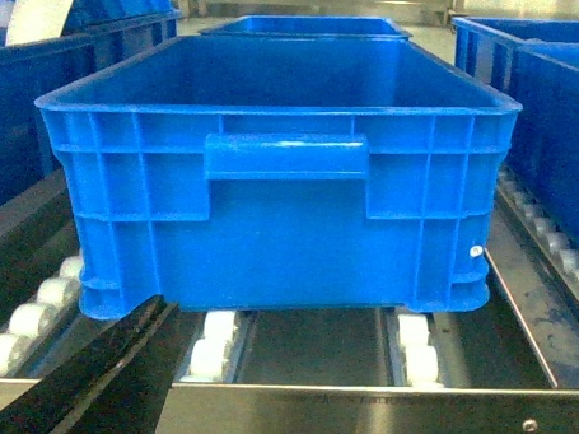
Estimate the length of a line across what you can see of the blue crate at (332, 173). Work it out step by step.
Physical size ≈ 28.8 cm
Edge pixels: (68, 178), (497, 170)
Size in pixels = √((497 − 68)² + (178 − 170)²) = 429 px
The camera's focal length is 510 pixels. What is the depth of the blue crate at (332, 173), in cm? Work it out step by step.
Depth = focal length × physical size ÷ size in pixels = 510 × 28.8 ÷ 429 = 34.2 cm
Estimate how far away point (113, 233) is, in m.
0.346
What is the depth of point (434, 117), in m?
0.328
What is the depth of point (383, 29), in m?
1.092
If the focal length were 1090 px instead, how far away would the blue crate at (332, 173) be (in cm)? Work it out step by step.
Depth = focal length × physical size ÷ size in pixels = 1090 × 28.8 ÷ 429 = 73.2 cm
